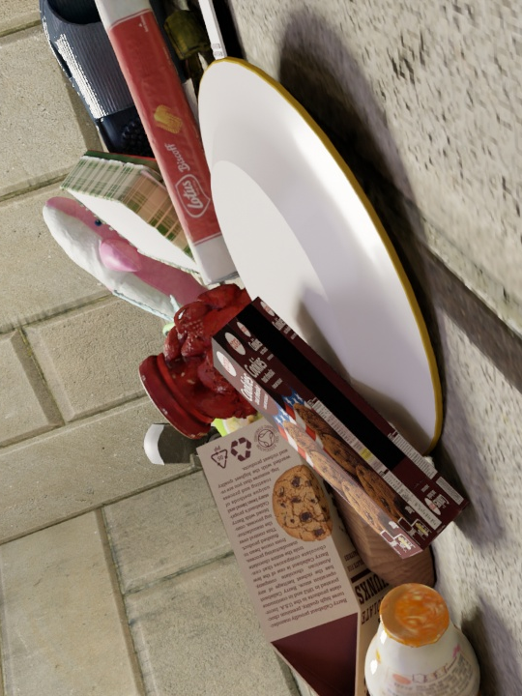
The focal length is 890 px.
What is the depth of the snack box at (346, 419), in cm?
44.5
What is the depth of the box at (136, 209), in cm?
78.7
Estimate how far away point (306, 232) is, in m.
0.46
